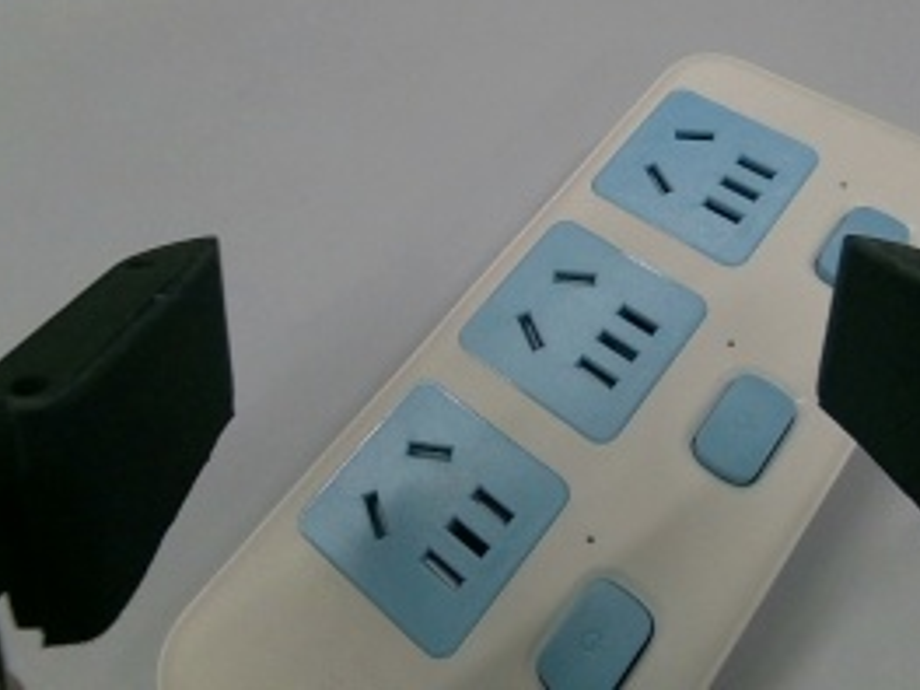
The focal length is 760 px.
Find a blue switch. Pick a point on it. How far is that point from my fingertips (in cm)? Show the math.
Where the fingertips would meet: pixel (540, 320), depth ≈ 11.4 cm
Blue switch: pixel (736, 443), depth ≈ 12.4 cm
Forward = object depth - fingertip depth = 12.4 - 11.4 = 1.0 cm
Right of the fingertips ≈ 3.3 cm
Down from the fingertips ≈ 2.1 cm
Straight-line distance = sqrt(forward^2 + right^2 + down^2) = sqrt(1.0^2 + 3.3^2 + 2.1^2) = 4.0 cm
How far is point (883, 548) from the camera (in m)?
0.141
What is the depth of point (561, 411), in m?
0.131
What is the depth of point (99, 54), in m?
0.240
